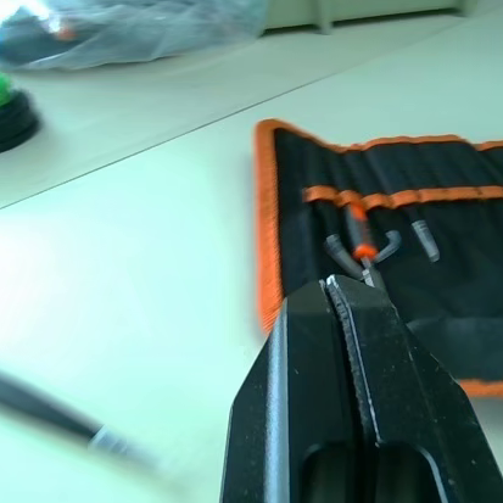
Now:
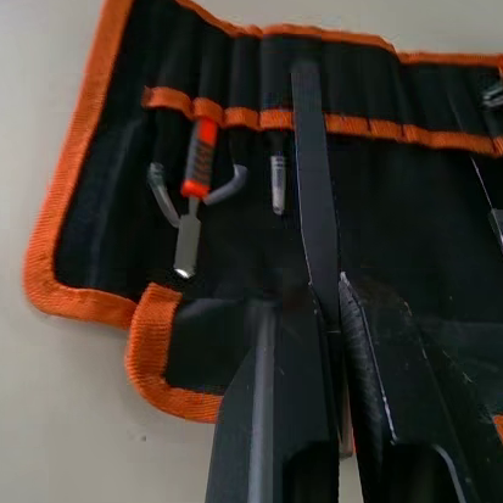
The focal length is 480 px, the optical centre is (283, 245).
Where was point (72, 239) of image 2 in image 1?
[289, 294]
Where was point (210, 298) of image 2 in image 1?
[414, 321]
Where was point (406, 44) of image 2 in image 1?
[477, 137]
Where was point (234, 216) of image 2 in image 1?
[404, 265]
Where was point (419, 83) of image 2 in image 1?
[501, 159]
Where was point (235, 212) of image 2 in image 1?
[403, 262]
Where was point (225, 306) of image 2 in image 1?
[431, 323]
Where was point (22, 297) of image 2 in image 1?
hidden
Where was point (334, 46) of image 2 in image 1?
[426, 145]
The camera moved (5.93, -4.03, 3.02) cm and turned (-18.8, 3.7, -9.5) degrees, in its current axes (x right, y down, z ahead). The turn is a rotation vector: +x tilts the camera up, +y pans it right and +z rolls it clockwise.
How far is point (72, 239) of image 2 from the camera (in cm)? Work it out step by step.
Match in image 1: (289, 294)
Lens distortion: small
Without the rotation = (289, 294) rotated by (18.8, -3.7, 9.5) degrees = (263, 133)
Parallax in x = 263 - 72 = 191 px
Pixels from centre = 263 - 283 = -20 px
Depth = (focal length * move right - pixels from centre * move ahead) / parallax = (480 * 5.93 - (-20) * 3.02) / 191 = (2846.4 - (-60.4)) / 191 = 2906.8 / 191 = 15.2 cm
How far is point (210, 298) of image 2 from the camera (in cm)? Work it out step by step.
Match in image 1: (414, 321)
Lens distortion: small
Without the rotation = (414, 321) rotated by (18.8, -3.7, 9.5) degrees = (380, 181)
Parallax in x = 380 - 210 = 170 px
Pixels from centre = 380 - 283 = 97 px
Depth = (focal length * move right - pixels from centre * move ahead) / parallax = (480 * 5.93 - 97 * 3.02) / 170 = (2846.4 - 292.94) / 170 = 2553.46 / 170 = 15.0 cm
